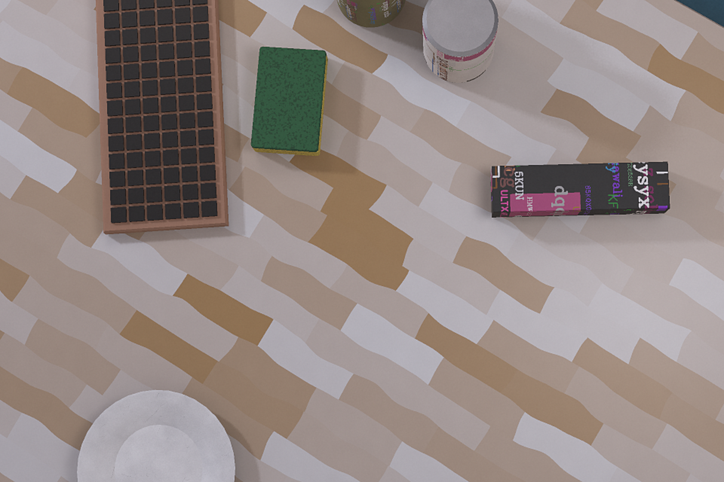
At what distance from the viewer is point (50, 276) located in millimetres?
1398

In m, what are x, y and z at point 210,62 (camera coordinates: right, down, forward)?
(-0.159, -0.189, 1.405)

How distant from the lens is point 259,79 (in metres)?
1.39

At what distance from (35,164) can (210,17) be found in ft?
0.80

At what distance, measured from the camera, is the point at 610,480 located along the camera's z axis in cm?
133.9

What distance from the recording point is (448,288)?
1.37 metres

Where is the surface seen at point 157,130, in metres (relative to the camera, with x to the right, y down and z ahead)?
(-0.215, -0.116, 1.398)

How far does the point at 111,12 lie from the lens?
1418 mm

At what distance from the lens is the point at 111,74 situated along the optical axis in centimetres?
140.6

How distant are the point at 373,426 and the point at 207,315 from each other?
20.7 cm

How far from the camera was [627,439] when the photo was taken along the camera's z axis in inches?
52.90

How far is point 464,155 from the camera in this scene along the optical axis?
1.39m

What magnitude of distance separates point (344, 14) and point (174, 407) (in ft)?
1.47

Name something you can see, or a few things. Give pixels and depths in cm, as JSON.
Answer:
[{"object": "keyboard", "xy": [161, 115], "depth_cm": 140.0}, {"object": "sponge", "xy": [289, 101], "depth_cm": 138.1}]

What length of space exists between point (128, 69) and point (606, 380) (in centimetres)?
59.2
